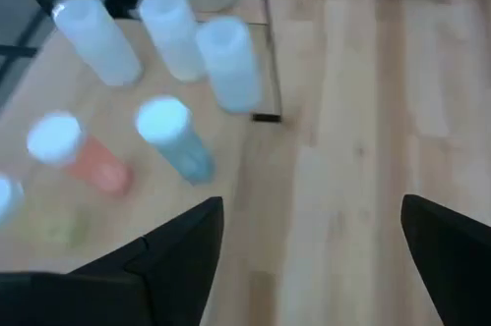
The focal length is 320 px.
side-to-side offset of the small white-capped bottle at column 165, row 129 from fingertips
Close to 6.9 centimetres to the left.
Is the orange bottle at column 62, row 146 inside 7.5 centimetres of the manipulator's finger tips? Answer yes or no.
no
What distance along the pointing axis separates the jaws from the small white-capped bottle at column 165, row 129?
Around 5.7 centimetres forward.
